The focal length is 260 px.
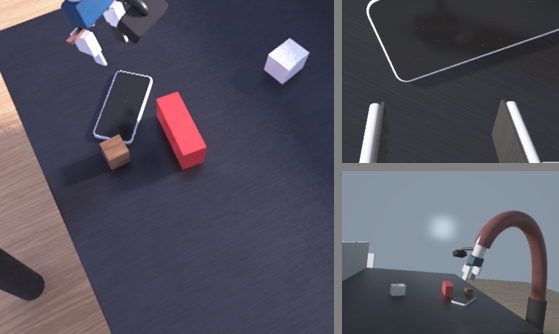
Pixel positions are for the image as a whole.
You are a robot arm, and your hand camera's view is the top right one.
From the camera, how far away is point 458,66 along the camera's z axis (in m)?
0.217

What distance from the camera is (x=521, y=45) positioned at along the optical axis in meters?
0.214

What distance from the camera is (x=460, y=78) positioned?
222 mm

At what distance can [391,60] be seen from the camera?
203 mm
